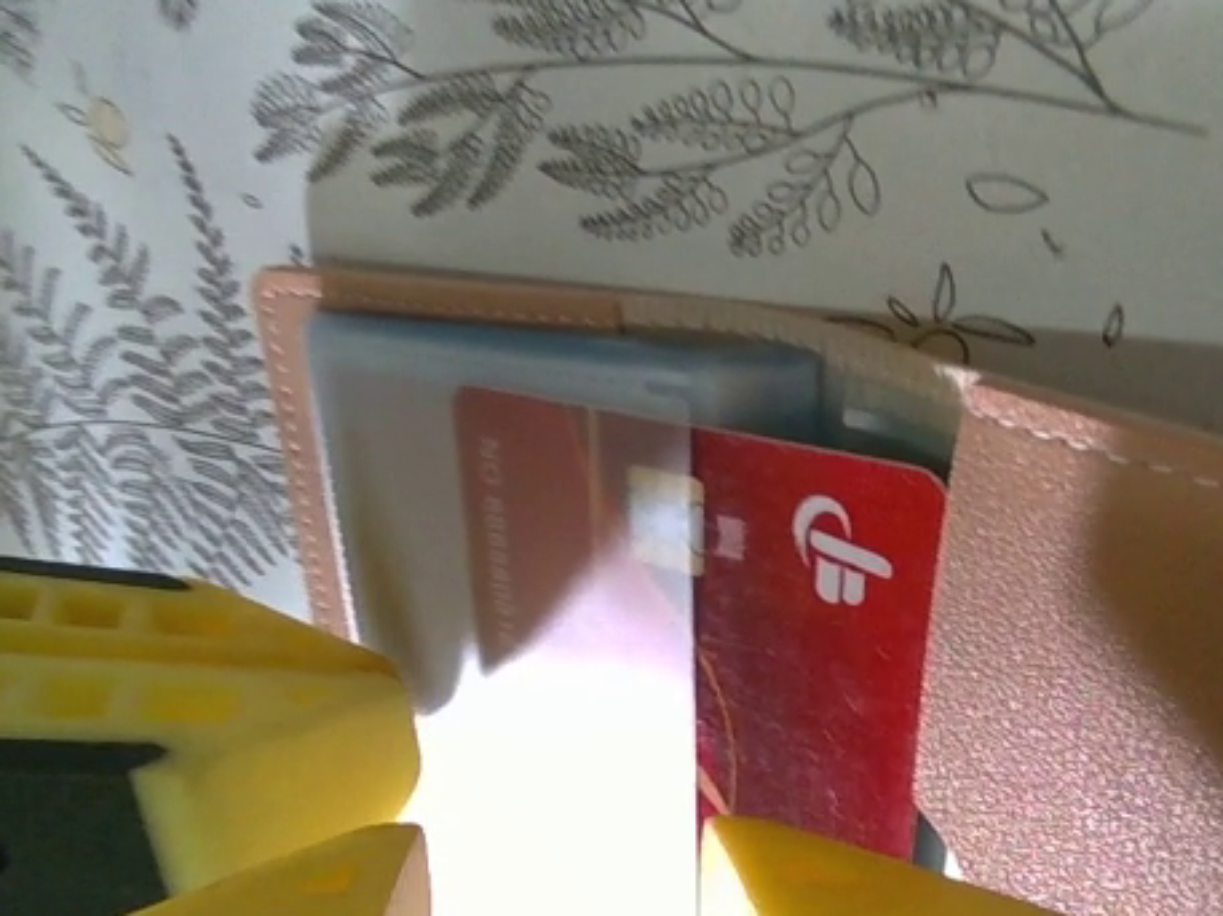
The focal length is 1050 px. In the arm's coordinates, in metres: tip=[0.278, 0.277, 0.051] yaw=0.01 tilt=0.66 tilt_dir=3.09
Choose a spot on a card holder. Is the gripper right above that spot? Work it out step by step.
Card holder: at (1162, 724)
Going straight down, the gripper lands at: (701, 735)
Error right in the image ~ 0.040 m
Error up in the image ~ 0.019 m
Image right, in the arm's axes = (cos(yaw), sin(yaw)) = (cos(0.01), sin(0.01)) = (1.000, 0.010)
Image up, in the arm's axes = (-sin(yaw), cos(yaw)) = (-0.010, 1.000)
Move = error right * image right + error up * image up = 0.040 * (1.000, 0.010) + 0.019 * (-0.010, 1.000) = (0.040, 0.019) m
New position = tip + move = (0.278, 0.277) + (0.040, 0.019) = (0.318, 0.296) m
Length of the move = sqrt(0.040**2 + 0.019**2) = 0.044 m
Lined up (within 0.02 m)? 0.044 >= 0.02, so no
